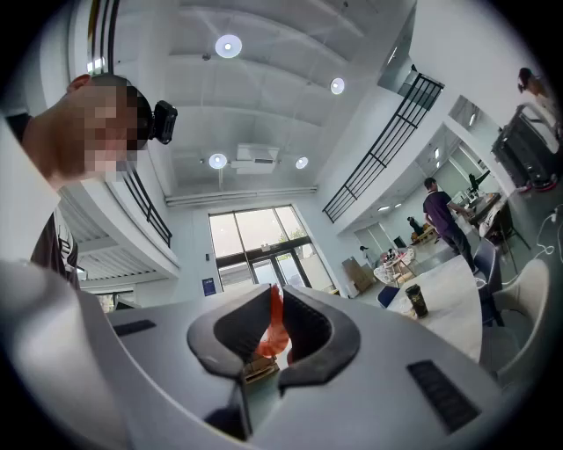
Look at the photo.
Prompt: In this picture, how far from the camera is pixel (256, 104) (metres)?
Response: Approximately 2.713 metres.

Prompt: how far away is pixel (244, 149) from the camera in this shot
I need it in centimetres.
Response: Depth: 351.1 centimetres.

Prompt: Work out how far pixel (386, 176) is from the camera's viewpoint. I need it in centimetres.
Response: I'd say 311.6 centimetres.

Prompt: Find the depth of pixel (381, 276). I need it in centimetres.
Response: Around 198.1 centimetres.

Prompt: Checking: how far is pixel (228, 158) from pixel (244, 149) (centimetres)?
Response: They're about 58.5 centimetres apart.

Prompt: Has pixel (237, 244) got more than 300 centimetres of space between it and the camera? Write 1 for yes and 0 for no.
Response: 1

